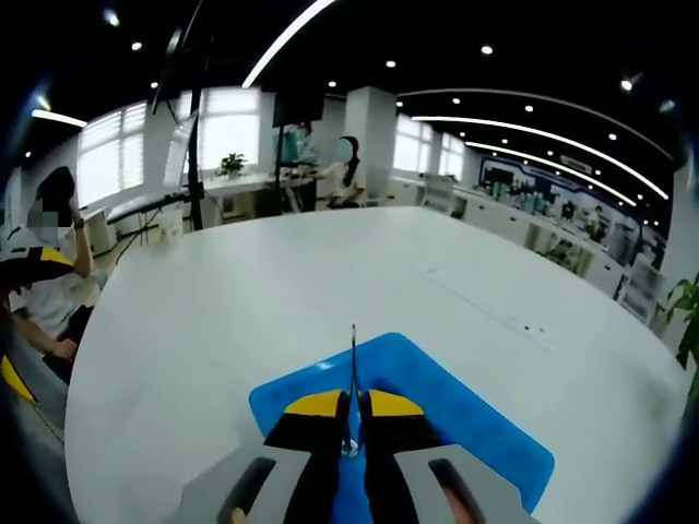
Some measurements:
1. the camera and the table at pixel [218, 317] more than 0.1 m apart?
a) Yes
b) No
a
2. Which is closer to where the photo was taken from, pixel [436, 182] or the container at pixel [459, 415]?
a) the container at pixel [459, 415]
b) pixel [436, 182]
a
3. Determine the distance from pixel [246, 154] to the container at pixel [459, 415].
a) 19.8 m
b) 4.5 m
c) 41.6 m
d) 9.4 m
b
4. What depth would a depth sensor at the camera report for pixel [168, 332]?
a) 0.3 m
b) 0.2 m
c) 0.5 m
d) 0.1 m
b
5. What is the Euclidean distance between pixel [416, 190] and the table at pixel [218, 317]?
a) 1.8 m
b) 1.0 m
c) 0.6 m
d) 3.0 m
d
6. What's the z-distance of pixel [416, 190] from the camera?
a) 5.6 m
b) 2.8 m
b
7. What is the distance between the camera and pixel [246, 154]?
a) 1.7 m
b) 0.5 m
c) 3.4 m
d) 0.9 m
c
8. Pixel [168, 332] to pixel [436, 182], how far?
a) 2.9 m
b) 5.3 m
a
